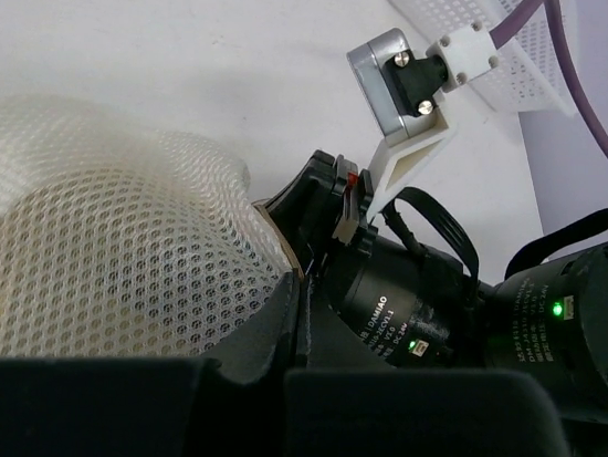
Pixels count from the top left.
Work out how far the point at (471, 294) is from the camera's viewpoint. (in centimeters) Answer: 18.3 centimeters
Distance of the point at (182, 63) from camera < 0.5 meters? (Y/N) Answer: Y
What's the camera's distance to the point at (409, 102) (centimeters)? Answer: 15.8 centimeters
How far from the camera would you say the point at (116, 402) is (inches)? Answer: 1.3 inches
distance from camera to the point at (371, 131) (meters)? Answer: 0.470 meters
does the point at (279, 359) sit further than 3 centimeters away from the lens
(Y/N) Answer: Y
